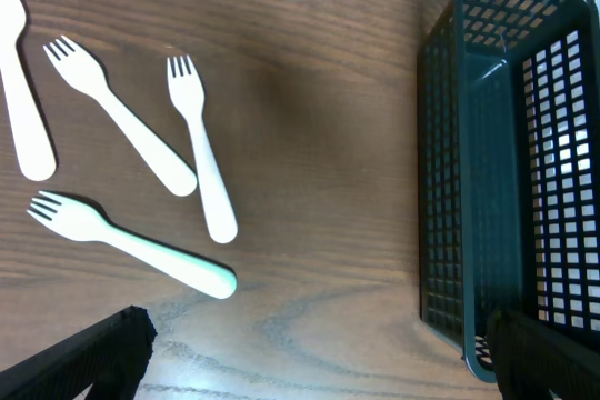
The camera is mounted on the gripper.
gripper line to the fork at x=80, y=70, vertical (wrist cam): Up by 4.2 centimeters
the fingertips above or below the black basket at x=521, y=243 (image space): Below
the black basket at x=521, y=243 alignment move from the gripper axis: Right by 18.9 centimeters, down by 10.8 centimeters
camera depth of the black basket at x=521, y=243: 33.0 centimeters
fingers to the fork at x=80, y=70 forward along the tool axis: 21.8 centimeters
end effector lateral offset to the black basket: Right by 18.9 centimeters
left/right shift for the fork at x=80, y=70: Left by 18.0 centimeters
